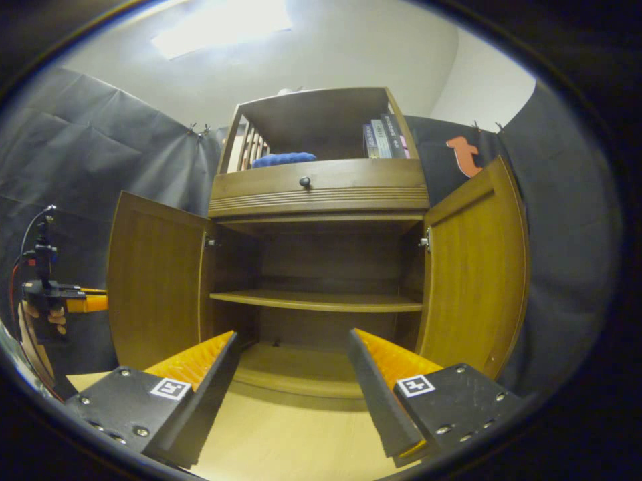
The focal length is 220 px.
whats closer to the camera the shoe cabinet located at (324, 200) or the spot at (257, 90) The shoe cabinet located at (324, 200)
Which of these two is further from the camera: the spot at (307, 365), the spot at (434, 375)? The spot at (307, 365)
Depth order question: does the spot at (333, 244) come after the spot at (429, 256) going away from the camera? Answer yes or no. Yes
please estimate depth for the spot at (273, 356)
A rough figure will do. 0.68 m
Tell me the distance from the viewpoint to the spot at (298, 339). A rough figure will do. 0.78 m
